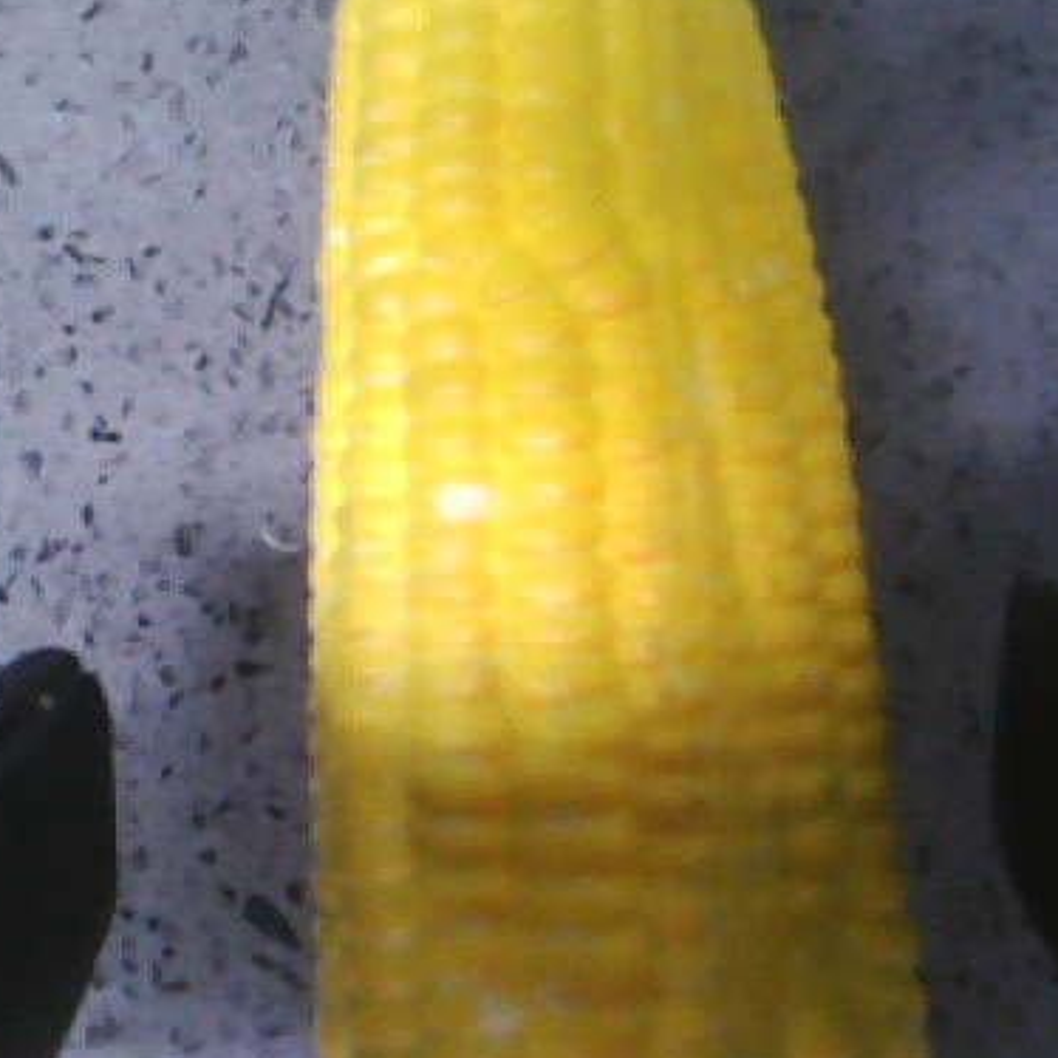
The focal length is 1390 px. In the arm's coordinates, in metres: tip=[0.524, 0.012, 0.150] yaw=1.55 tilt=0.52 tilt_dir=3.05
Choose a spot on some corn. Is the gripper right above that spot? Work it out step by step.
Corn: pixel (606, 787)
Spot straight below the gripper: (572, 742)
Error right in the picture ≈ 0.002 m
Error up in the picture ≈ -0.001 m
Picture right, in the arm's axes = (cos(yaw), sin(yaw)) = (cos(1.55), sin(1.55)) = (0.021, 1.000)
Picture up, in the arm's axes = (-sin(yaw), cos(yaw)) = (-1.000, 0.021)
Move = error right * picture right + error up * picture up = 0.002 * (0.021, 1.000) + (-0.001) * (-1.000, 0.021) = (0.001, 0.002) m
Target = tip + move = (0.524, 0.012) + (0.001, 0.002) = (0.525, 0.014) m
Length of the move = sqrt(0.001^2 + 0.002^2) = 0.002 m
Lined up (within 0.02 m)? 0.002 < 0.02, so yes
